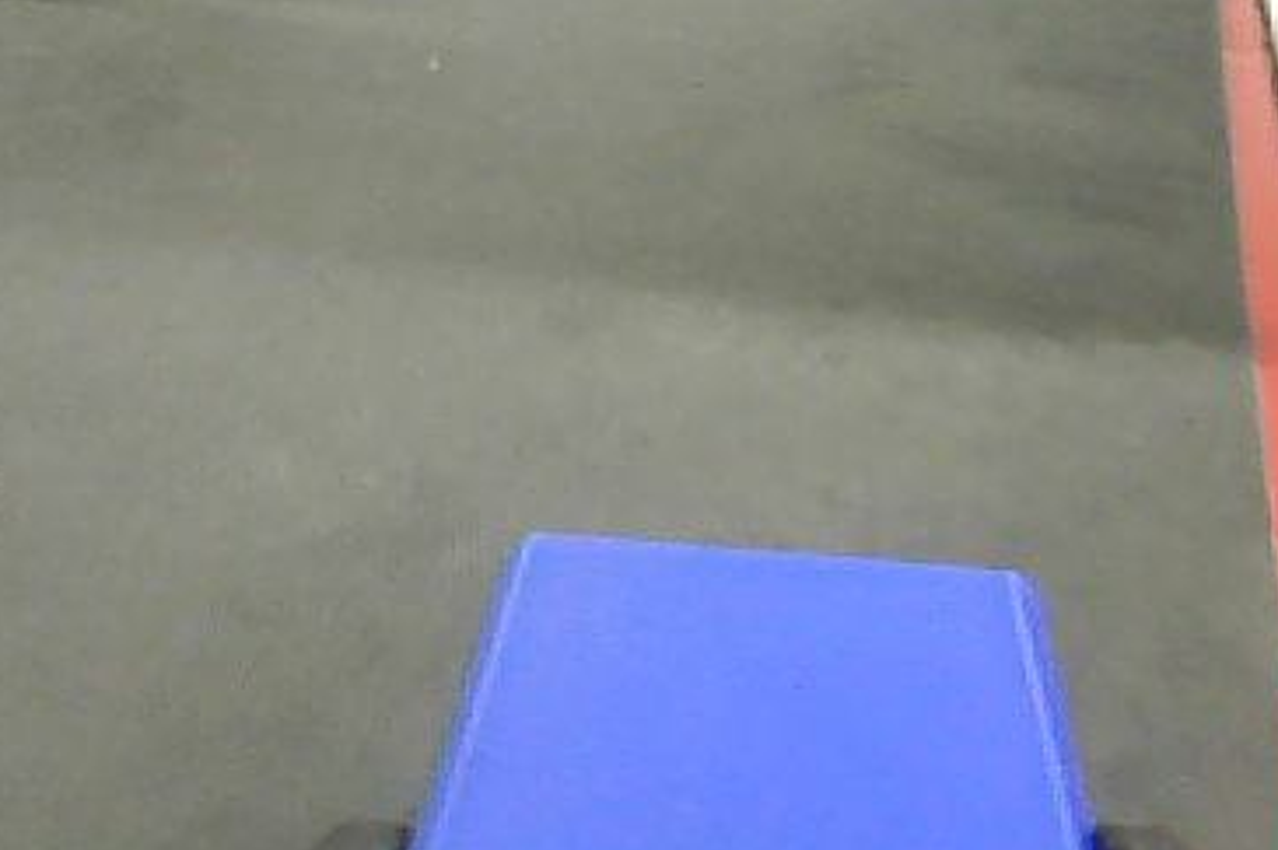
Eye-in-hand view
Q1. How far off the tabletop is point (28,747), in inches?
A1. Around 0.0 inches.

